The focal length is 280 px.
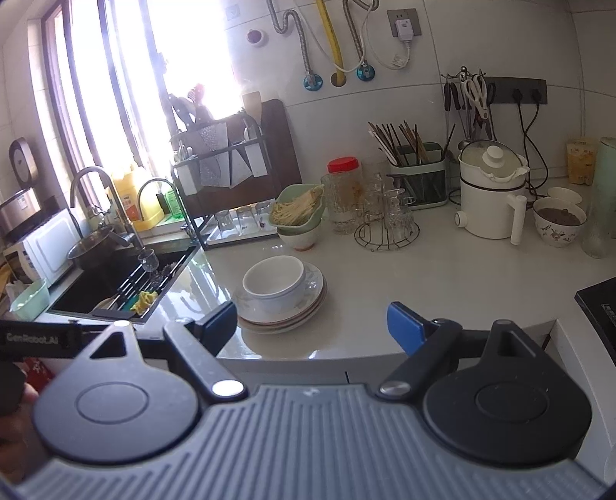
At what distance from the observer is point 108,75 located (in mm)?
857

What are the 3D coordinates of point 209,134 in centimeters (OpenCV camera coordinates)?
(-27.9, -27.6, 70.0)

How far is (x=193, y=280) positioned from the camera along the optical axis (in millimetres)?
728

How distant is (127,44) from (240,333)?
1192mm

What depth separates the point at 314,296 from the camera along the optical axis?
1.637 ft

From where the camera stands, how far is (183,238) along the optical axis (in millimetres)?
1004

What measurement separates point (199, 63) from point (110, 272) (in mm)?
967

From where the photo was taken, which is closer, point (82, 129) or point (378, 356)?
point (378, 356)

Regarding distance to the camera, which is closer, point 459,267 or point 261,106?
point 459,267

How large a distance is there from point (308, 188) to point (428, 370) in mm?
697

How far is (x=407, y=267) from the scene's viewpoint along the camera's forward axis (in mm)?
584

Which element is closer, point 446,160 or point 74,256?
point 446,160

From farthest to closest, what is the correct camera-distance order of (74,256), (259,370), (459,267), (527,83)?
(74,256)
(527,83)
(459,267)
(259,370)

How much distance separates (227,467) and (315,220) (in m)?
0.652

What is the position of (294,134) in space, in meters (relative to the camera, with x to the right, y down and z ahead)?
(-0.055, -0.313, 0.833)

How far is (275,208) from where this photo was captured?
29.16 inches

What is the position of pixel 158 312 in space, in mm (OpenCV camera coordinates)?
(-391, 194, 629)

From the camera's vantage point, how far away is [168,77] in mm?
778

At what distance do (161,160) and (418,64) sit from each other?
3.326 ft

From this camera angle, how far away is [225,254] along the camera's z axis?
81.8 cm

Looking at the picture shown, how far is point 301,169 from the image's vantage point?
2.886ft

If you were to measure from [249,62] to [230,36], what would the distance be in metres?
0.114

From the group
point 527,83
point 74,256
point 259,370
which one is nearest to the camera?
point 259,370
